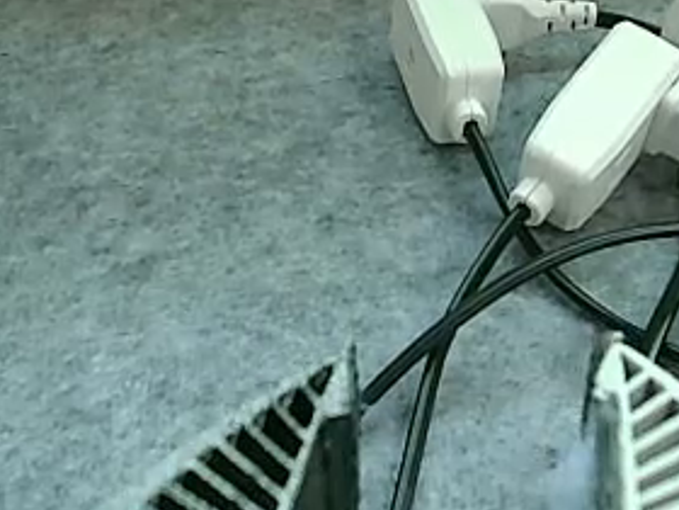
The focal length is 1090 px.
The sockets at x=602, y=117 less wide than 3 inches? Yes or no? yes
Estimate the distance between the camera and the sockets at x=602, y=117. 11.1 inches
